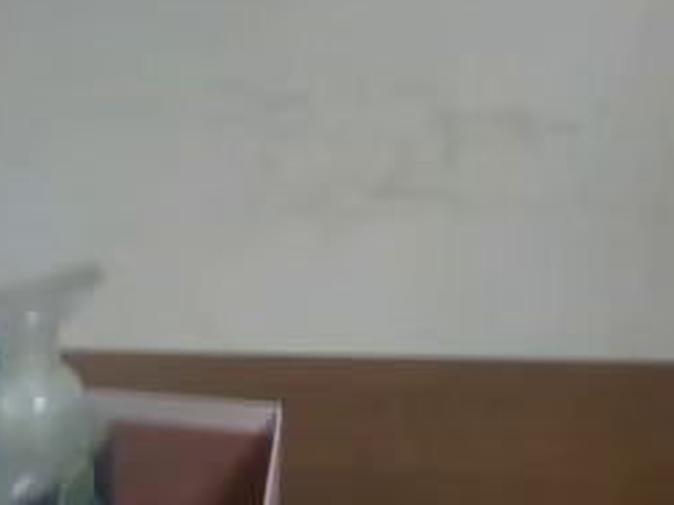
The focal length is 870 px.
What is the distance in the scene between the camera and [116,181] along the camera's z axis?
2.064ft

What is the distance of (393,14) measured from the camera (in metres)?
0.60

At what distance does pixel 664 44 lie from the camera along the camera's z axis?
24.56 inches

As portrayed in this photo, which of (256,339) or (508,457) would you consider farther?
(256,339)

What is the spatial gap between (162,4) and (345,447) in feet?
1.05

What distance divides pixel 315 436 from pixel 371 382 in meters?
0.09

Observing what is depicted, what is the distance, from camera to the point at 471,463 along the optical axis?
0.56m

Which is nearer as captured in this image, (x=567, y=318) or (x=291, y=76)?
(x=291, y=76)

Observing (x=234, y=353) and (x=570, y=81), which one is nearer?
(x=570, y=81)

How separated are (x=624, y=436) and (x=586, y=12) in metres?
0.29

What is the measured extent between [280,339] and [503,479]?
0.21 m

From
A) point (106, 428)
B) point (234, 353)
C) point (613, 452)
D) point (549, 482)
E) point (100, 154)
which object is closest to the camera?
point (106, 428)

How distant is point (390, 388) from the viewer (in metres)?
0.64

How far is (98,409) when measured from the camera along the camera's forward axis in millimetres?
386

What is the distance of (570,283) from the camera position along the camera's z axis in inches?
26.89

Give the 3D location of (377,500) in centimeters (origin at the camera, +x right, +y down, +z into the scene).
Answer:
(2.2, 14.1, 51.3)

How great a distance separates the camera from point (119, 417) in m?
0.42

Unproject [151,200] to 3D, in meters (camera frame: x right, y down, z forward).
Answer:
(-0.138, -0.039, 0.637)

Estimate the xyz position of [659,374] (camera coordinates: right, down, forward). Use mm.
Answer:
(239, 90, 684)

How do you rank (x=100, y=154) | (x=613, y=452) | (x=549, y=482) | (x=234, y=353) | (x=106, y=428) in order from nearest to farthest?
(x=106, y=428) < (x=549, y=482) < (x=613, y=452) < (x=100, y=154) < (x=234, y=353)

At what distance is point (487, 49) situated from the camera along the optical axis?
0.62 meters

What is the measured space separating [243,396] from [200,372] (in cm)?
4.8

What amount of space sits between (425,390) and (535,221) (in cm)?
15.0
